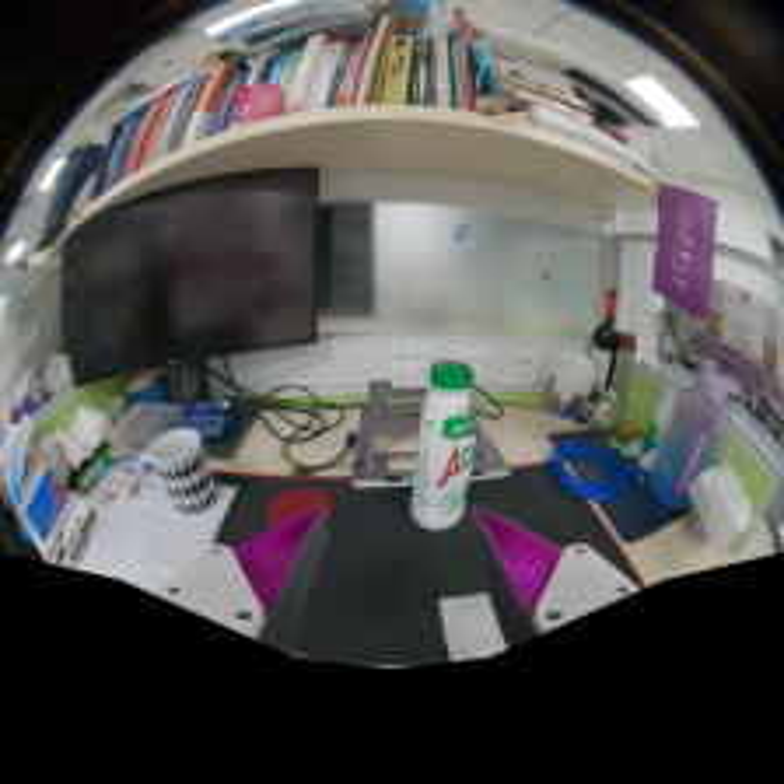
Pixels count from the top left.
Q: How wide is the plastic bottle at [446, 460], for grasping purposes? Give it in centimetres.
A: 5.6 cm
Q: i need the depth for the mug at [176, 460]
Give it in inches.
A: 11.1 in
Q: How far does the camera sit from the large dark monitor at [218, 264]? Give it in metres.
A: 0.413 m
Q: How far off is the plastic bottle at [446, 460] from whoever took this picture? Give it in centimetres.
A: 30.8 cm
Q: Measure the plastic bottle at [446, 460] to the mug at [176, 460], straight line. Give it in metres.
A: 0.307 m
